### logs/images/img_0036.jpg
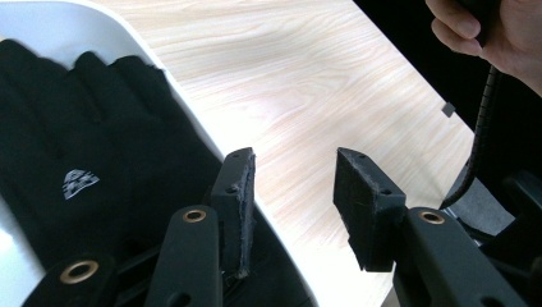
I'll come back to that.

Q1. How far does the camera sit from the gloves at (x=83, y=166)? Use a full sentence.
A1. The gloves at (x=83, y=166) appear at a camera distance of 14.1cm.

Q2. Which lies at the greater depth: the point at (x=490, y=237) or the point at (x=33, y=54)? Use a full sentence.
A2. Out of the point at (x=490, y=237) and the point at (x=33, y=54), the one further from the camera is the point at (x=490, y=237).

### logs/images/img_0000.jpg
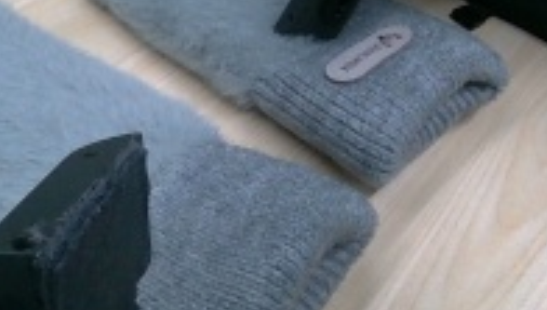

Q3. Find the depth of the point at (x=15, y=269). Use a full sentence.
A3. The point at (x=15, y=269) has a depth from the camera of 6.9cm.

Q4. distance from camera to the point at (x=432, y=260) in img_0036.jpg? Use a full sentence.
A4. The camera sees the point at (x=432, y=260) in img_0036.jpg at a depth of 5.6cm.

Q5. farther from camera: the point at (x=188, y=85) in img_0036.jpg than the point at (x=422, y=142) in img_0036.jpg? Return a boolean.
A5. False

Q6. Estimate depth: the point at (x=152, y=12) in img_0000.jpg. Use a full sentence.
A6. The point at (x=152, y=12) in img_0000.jpg lies at roughly 25.3cm from the camera.

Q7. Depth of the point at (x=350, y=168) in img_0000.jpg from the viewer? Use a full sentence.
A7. The z-distance from the camera to the point at (x=350, y=168) in img_0000.jpg is 20.3cm.

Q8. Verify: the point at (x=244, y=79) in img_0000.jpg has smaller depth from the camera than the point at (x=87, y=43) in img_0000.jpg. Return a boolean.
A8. True

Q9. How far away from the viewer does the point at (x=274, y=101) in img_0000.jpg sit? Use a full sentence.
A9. The estimated depth of the point at (x=274, y=101) in img_0000.jpg from the camera is 21.5cm.

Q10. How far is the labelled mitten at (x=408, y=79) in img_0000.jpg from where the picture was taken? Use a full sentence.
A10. By my estimate, the labelled mitten at (x=408, y=79) in img_0000.jpg is 20.3cm from the camera.

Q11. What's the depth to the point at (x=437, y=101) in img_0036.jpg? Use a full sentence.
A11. The distance between the lens and the point at (x=437, y=101) in img_0036.jpg is 54.3cm.

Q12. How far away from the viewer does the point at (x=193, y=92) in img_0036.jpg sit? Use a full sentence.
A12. The point at (x=193, y=92) in img_0036.jpg sits 30.9cm from the camera.

